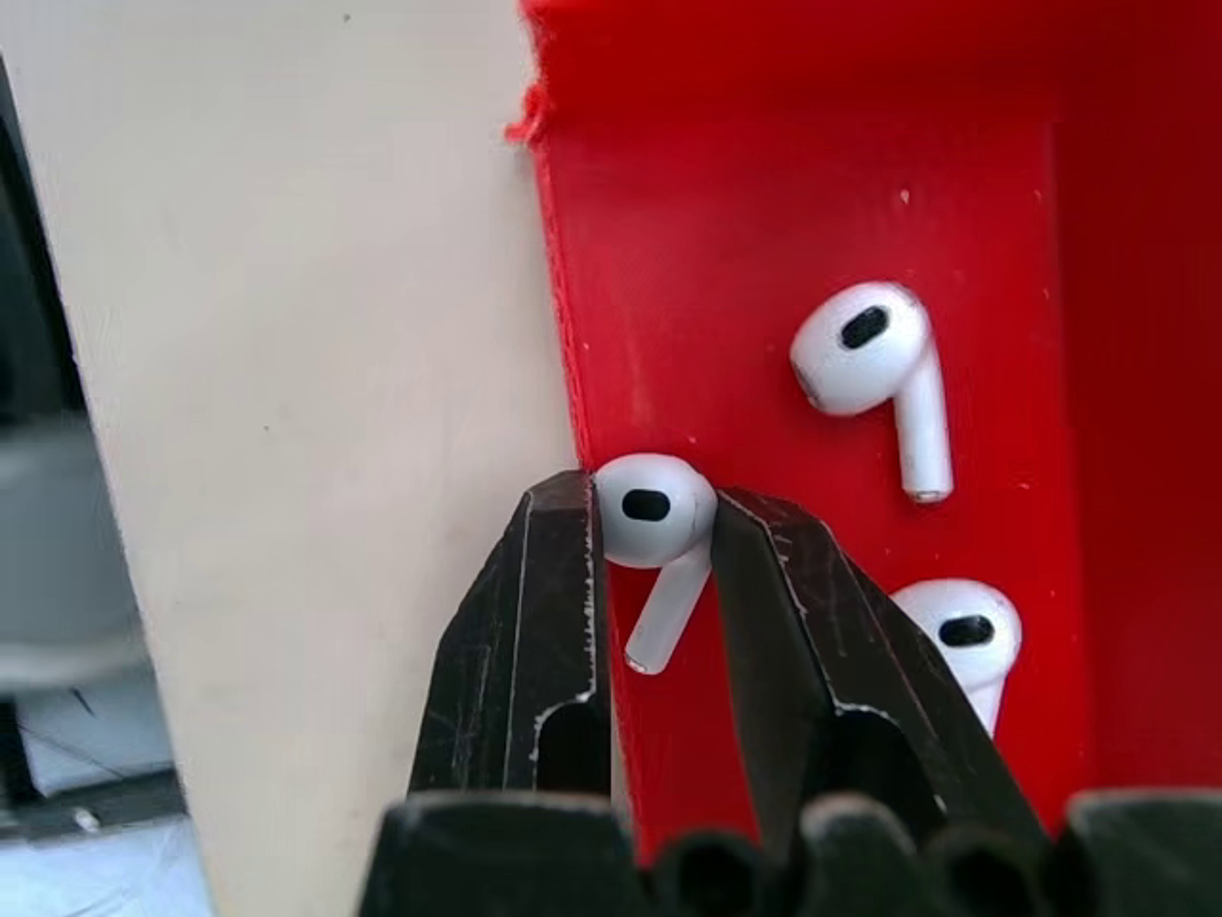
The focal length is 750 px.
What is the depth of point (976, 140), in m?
0.105
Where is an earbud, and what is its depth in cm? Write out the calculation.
Location: (863, 352)
Opposite edges: (819, 409), (942, 383)
Size in the image = sqrt((942 - 819)^2 + (409 - 383)^2) = 126 px
Real size: about 1.7 cm
Distance from the camera = focal length * real size / size in the image = 750 * 1.7 / 126 = 10.1 cm
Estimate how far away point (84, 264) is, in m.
0.108
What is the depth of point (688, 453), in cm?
11.2
